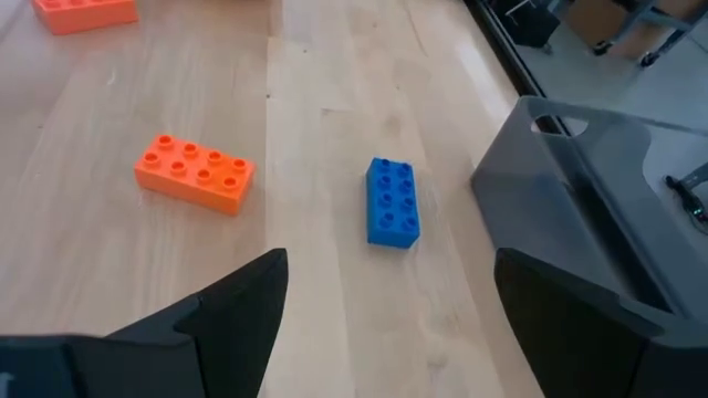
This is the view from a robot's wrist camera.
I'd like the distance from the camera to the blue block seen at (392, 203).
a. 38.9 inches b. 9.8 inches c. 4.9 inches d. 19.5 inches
b
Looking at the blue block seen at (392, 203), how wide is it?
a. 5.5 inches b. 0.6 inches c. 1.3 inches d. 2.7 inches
c
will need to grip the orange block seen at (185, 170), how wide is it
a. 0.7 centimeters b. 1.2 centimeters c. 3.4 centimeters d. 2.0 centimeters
c
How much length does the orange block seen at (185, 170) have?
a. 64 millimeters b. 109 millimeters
a
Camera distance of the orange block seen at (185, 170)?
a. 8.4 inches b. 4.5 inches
a
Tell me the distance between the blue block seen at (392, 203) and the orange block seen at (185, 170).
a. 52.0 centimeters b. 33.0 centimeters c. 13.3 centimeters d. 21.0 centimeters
c
